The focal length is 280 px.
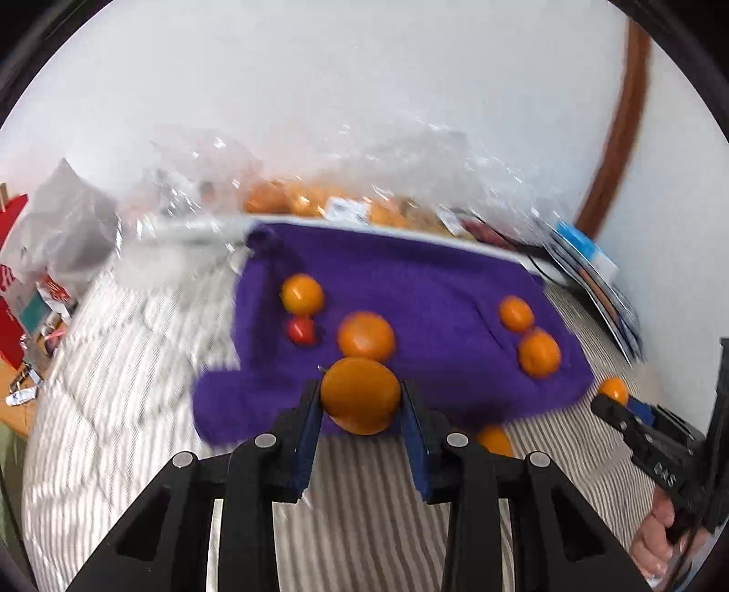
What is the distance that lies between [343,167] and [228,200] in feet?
0.623

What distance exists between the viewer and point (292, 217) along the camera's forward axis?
0.300 m

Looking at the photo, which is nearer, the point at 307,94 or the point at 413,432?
the point at 413,432

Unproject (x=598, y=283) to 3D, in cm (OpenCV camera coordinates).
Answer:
(39.2, -5.3, 33.5)

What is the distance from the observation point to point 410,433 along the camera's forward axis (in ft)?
0.297

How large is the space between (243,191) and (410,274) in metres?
0.221

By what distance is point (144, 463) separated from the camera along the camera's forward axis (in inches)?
4.86

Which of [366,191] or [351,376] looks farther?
[366,191]

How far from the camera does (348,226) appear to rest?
30.7cm

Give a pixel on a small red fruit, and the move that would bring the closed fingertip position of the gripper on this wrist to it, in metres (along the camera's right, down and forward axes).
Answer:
[301,330], offset (-0.043, -0.024, 0.074)

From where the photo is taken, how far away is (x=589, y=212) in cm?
51.1

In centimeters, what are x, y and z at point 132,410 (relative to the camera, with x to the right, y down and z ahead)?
(-16.6, 6.9, 14.5)

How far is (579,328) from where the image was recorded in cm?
34.0

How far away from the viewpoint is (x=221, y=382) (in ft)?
0.466

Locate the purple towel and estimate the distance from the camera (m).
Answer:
[410, 278], 0.311 m

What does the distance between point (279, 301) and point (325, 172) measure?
0.250 meters

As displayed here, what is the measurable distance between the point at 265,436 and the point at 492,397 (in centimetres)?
15.9

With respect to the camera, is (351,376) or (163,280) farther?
(163,280)

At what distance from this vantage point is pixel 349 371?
0.110 meters
